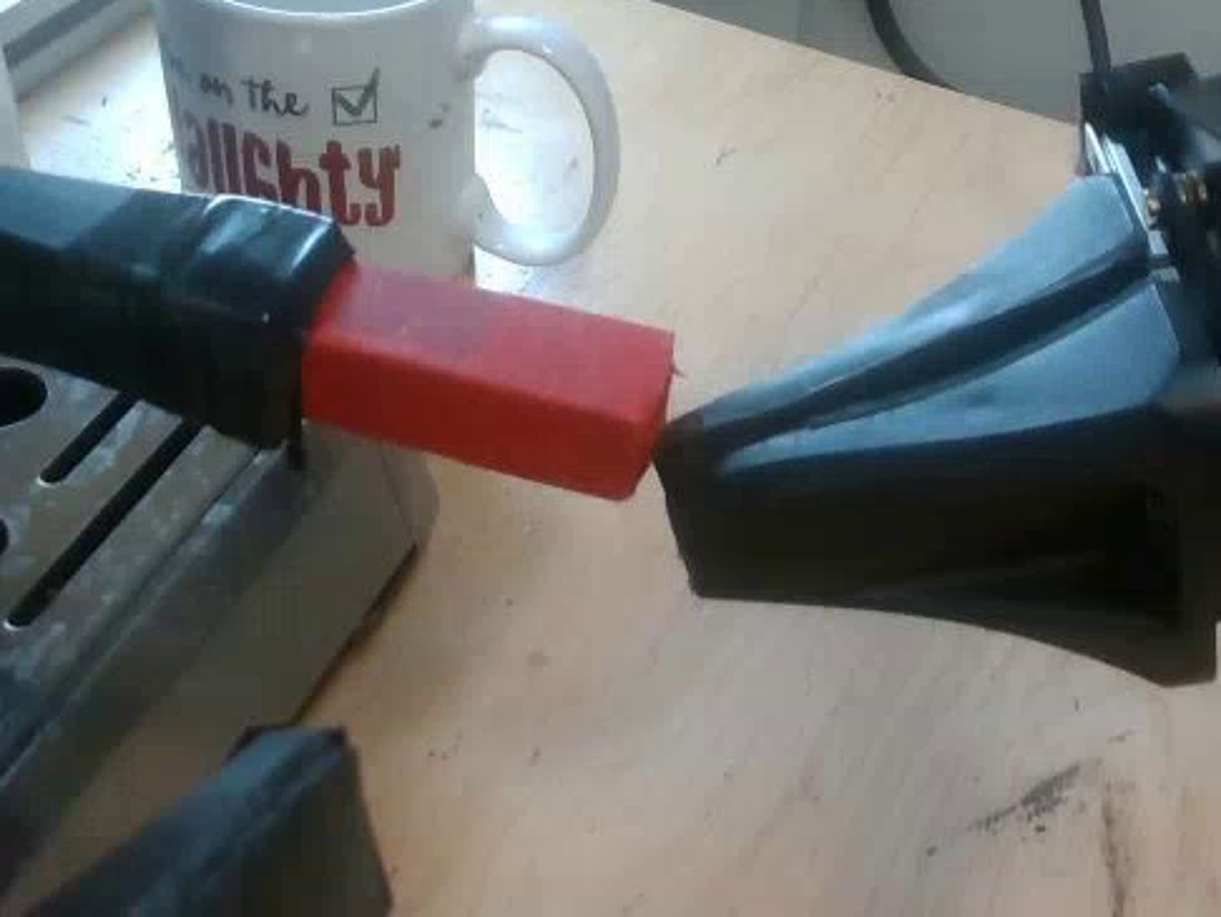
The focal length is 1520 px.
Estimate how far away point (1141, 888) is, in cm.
33.6
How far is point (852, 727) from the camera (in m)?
0.356
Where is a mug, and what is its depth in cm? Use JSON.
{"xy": [317, 69], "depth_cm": 37.9}
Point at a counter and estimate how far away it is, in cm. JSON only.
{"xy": [986, 910], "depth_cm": 32.7}
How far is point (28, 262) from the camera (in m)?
0.204
